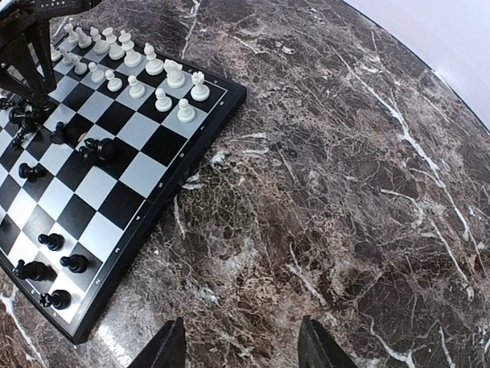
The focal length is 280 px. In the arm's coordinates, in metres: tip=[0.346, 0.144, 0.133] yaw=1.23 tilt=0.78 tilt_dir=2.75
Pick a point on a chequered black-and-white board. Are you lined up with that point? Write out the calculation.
Chequered black-and-white board: at (105, 205)
Where the gripper would land if lowered straight down: (234, 308)
Gap right in the image ≈ -0.111 m
Gap up in the image ≈ 0.079 m
Image right, in the arm's axes = (cos(yaw), sin(yaw)) = (cos(1.23), sin(1.23)) = (0.334, 0.942)
Image up, in the arm's axes = (-sin(yaw), cos(yaw)) = (-0.942, 0.334)
Move = gap right × image right + gap up × image up = -0.111 × (0.334, 0.942) + 0.079 × (-0.942, 0.334) = (-0.111, -0.078) m
New position = tip + move = (0.346, 0.144) + (-0.111, -0.078) = (0.235, 0.066) m
Distance to move = √((-0.111)² + (-0.078)²) = 0.136 m
Lined up (within 0.02 m)? 0.136 ≥ 0.02, so no
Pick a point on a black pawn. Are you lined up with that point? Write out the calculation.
Black pawn: at (54, 241)
Where the gripper would land if lowered straight down: (234, 308)
Gap right in the image ≈ -0.155 m
Gap up in the image ≈ 0.044 m
Image right, in the arm's axes = (cos(yaw), sin(yaw)) = (cos(1.23), sin(1.23)) = (0.334, 0.942)
Image up, in the arm's axes = (-sin(yaw), cos(yaw)) = (-0.942, 0.334)
Move = gap right × image right + gap up × image up = -0.155 × (0.334, 0.942) + 0.044 × (-0.942, 0.334) = (-0.093, -0.131) m
New position = tip + move = (0.346, 0.144) + (-0.093, -0.131) = (0.253, 0.013) m
Distance to move = √((-0.093)² + (-0.131)²) = 0.161 m
Lined up (within 0.02 m)? 0.161 ≥ 0.02, so no
